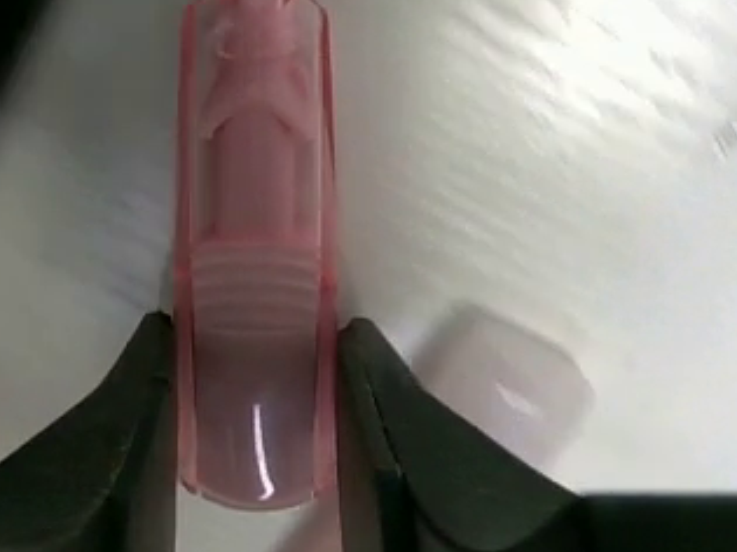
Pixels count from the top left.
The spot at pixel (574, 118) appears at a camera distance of 0.14 meters.
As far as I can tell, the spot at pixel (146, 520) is 0.09 meters from the camera.
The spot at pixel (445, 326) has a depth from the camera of 0.15 meters.
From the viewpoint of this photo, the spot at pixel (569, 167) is 0.14 meters away.
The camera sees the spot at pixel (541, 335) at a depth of 0.16 meters.
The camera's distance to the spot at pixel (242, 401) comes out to 0.13 meters.
